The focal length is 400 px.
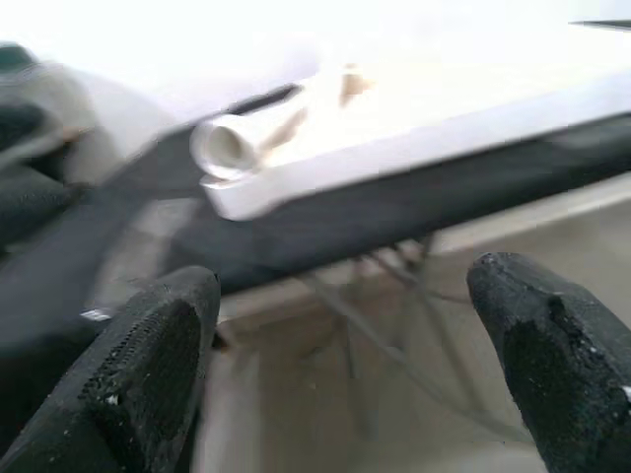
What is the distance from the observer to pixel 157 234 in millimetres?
403

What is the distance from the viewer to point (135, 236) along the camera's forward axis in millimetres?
416

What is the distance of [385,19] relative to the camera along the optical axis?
3.017ft

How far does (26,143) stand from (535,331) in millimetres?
1016

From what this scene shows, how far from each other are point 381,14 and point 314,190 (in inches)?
29.26

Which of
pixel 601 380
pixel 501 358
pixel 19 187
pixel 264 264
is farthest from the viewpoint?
pixel 19 187

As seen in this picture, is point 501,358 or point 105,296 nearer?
point 501,358

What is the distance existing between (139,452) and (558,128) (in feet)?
1.109

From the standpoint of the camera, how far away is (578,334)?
65 millimetres

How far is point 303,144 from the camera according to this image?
37.5cm

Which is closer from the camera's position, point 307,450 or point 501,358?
point 501,358

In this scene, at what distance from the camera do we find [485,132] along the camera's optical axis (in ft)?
1.007

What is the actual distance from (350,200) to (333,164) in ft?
0.116

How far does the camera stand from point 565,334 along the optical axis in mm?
67

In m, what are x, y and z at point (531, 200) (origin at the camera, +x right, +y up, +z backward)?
(0.142, 0.021, -0.262)

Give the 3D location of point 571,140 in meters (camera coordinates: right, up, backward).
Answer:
(0.191, 0.068, -0.297)

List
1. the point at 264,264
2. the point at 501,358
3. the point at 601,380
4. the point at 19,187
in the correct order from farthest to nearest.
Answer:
the point at 19,187 → the point at 264,264 → the point at 501,358 → the point at 601,380

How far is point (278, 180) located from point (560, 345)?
0.291 metres

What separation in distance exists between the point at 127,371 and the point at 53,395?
1.1cm

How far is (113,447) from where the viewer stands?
0.062m

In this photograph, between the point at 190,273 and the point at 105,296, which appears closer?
the point at 190,273

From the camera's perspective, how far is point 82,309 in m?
0.337

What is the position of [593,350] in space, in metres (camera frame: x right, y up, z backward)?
(0.043, -0.018, -0.062)
